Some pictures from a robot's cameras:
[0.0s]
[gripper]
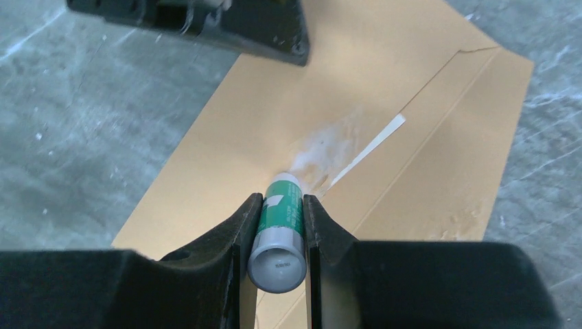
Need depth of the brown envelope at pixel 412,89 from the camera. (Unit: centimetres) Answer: 16
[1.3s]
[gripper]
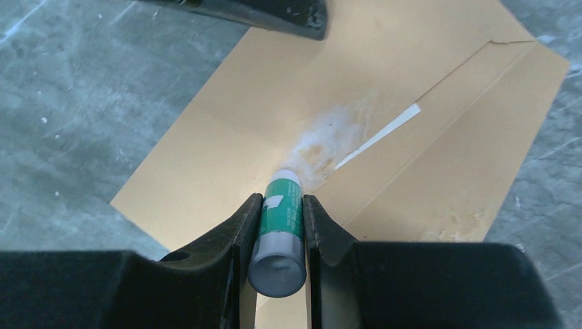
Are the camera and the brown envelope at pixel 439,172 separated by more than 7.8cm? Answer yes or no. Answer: yes
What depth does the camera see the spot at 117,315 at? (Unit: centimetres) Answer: 3
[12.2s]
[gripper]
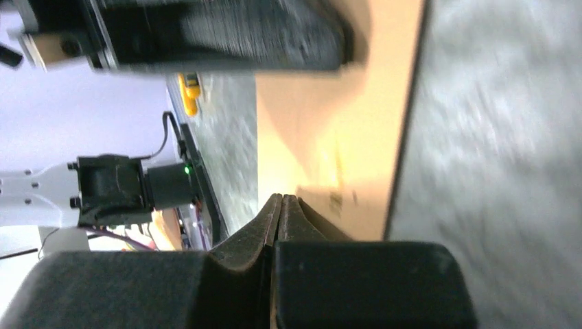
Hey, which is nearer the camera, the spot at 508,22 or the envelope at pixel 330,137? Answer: spot at 508,22
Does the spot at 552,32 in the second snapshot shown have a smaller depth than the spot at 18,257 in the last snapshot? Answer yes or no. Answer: yes
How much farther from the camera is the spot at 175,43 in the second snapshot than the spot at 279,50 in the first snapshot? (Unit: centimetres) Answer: 3
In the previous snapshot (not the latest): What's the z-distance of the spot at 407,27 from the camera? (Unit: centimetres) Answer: 15
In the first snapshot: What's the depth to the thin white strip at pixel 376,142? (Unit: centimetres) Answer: 17
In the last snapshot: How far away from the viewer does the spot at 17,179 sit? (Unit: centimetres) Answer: 31
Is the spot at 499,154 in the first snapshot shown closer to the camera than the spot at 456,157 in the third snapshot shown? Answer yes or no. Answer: no
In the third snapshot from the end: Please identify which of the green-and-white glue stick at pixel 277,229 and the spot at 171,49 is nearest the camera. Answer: green-and-white glue stick at pixel 277,229
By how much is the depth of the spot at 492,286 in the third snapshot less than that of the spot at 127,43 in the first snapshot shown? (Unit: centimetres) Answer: 9
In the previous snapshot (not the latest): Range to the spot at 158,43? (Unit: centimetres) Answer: 16
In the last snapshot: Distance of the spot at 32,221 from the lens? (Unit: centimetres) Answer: 32
